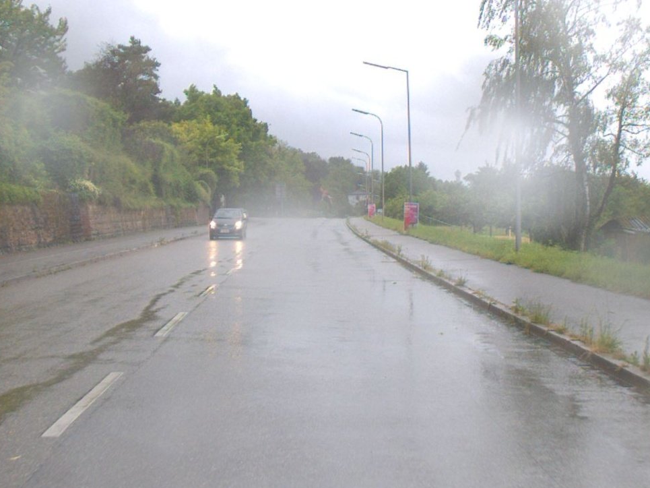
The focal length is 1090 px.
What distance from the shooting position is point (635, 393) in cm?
922

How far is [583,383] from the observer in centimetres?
953

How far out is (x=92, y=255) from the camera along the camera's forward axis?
32132 mm

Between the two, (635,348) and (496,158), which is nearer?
(635,348)

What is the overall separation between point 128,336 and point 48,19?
50.5m

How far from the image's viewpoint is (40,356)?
11.4 m

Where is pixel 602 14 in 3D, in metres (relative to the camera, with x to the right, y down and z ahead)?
(13.02, -10.27, 50.55)

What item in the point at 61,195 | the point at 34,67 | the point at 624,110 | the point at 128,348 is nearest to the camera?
the point at 128,348

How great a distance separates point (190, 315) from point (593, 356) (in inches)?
249

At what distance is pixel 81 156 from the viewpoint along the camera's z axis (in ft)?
158

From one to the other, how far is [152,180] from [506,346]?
6407cm

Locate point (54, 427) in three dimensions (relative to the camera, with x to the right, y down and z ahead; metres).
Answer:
(-1.88, 1.21, 7.63)

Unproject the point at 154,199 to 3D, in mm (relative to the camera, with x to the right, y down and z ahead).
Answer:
(-10264, -2578, 65705)

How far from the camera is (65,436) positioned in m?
7.32

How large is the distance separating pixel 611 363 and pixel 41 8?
52467 millimetres

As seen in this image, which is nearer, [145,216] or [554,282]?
[554,282]

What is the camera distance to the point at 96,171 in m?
52.4

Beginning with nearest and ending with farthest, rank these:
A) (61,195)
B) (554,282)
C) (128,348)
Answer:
(128,348)
(554,282)
(61,195)

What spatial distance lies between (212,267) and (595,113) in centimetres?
2653

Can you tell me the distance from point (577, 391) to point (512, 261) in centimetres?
1759

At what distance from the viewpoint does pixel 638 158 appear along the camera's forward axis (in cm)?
5059

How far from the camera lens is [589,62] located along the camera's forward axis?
47966mm

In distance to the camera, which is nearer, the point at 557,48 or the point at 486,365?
the point at 486,365
